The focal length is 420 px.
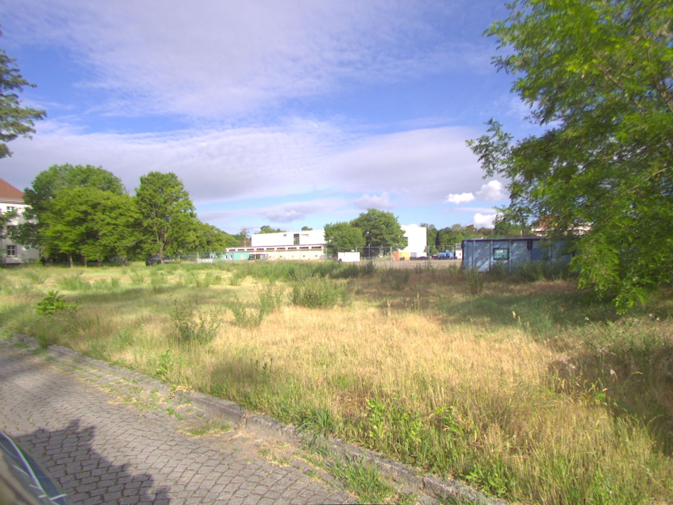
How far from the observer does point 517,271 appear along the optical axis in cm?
1506

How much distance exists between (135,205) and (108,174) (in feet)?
117

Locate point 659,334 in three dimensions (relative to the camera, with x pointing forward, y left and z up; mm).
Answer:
(4855, -3878, -956)

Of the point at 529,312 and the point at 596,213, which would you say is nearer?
the point at 596,213

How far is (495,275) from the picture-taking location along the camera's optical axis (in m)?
16.2

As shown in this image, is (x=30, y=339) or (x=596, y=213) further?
(x=30, y=339)

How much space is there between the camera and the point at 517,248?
16.5 metres

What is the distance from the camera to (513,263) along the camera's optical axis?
653 inches

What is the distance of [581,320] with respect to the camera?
6.91 meters

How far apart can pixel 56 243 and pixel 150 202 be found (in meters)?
18.2

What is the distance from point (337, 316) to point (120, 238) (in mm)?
57306

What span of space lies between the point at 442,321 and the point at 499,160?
11.4 feet

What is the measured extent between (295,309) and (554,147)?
6.99 meters

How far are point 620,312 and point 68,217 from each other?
2570 inches

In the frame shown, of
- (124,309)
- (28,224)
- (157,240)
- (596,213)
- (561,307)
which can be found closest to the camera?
(596,213)

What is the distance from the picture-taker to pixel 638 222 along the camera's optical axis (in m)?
5.64

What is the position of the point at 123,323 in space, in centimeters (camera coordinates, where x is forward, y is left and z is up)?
(945, 464, -151)

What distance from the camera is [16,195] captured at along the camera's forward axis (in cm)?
8150

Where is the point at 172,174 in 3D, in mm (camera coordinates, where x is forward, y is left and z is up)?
(52483, 19974, 9353)

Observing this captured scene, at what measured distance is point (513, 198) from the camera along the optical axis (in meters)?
10.1

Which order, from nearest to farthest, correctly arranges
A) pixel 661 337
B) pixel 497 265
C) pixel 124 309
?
pixel 661 337 < pixel 124 309 < pixel 497 265

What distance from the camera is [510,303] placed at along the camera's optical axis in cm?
933

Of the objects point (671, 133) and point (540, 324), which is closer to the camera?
point (671, 133)
